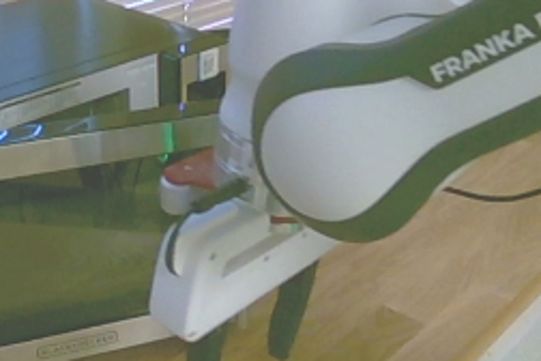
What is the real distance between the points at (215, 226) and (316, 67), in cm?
16.0
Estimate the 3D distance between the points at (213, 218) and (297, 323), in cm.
17.7
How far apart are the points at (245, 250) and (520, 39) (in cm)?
25.7
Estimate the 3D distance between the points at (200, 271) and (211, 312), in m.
0.041
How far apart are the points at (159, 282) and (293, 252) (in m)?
0.111
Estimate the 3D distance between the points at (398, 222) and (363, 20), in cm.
13.7
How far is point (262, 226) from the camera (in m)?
0.556
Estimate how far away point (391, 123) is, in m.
0.380
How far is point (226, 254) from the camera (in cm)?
53.7
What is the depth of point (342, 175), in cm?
39.4
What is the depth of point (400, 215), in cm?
39.8
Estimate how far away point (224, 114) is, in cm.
55.2
